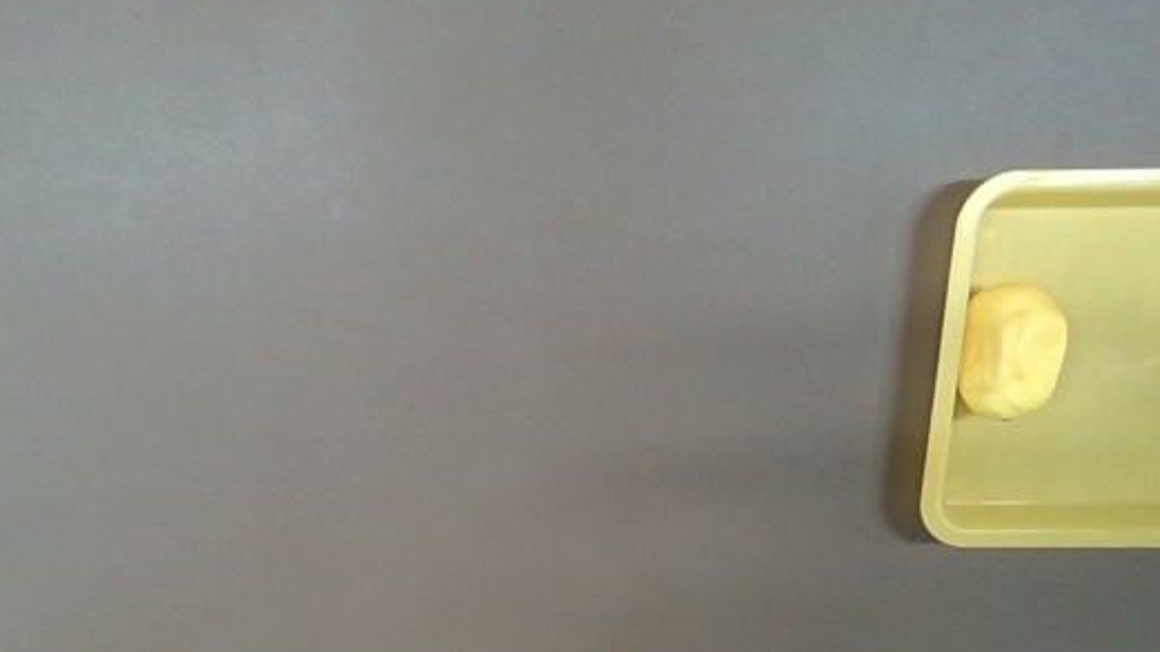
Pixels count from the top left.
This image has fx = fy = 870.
In the real world, the longest dimension of the yellow potato is about 0.087 metres.
By my estimate, the tray is 0.621 metres from the camera.
